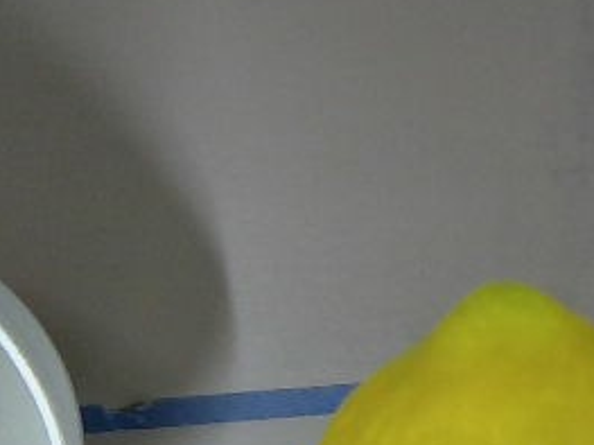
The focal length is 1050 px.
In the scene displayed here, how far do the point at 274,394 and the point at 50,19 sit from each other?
0.136 m

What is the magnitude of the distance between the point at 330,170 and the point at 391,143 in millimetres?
21

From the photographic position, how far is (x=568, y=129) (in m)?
0.321

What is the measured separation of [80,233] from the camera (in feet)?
1.125

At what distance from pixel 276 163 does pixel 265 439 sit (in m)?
0.092

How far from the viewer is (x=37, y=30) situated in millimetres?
332

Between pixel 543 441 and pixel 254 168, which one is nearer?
pixel 543 441

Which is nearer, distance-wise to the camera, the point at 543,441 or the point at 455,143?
the point at 543,441

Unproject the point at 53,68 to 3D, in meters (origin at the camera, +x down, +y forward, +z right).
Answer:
(-0.047, 0.334, -0.074)

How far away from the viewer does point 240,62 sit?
12.90 inches

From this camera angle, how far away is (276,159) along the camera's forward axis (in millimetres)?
332

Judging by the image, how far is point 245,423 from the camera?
35.0 centimetres

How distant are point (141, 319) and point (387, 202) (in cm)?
8.8

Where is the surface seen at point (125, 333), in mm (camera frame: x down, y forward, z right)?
(36, 348, -54)

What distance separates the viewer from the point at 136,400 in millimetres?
352

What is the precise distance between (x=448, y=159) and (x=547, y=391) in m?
0.204

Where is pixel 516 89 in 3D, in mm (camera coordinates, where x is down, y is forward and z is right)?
(-41, 320, 68)

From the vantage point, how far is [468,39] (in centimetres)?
31.9

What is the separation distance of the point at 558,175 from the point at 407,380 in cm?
20.4

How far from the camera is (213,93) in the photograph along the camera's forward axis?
1.084 feet
